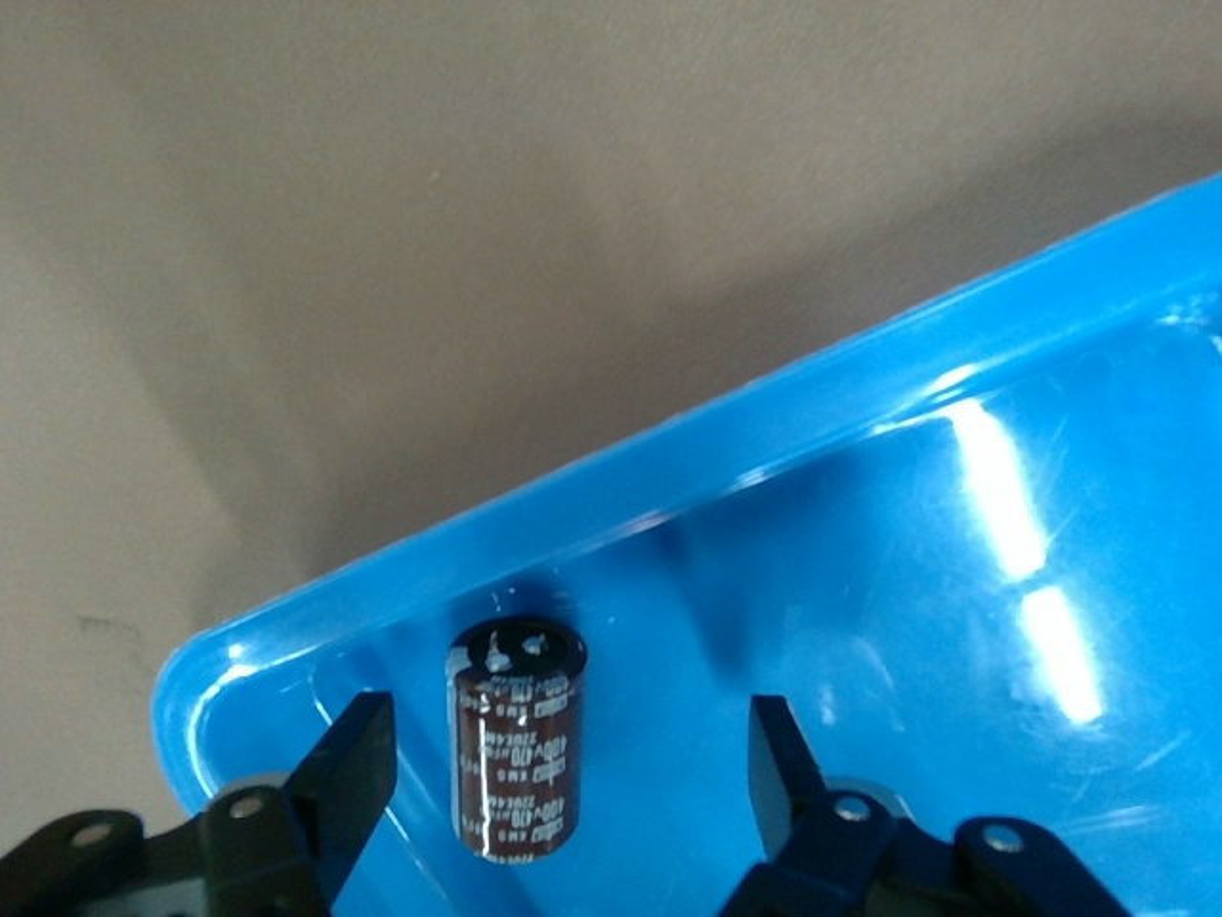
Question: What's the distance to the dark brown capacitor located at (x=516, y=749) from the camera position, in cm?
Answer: 15.1 centimeters.

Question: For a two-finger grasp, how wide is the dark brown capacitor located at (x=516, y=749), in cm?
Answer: I'd say 2.7 centimeters.

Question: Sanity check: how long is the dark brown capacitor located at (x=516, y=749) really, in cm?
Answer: My estimate is 5.3 centimeters.

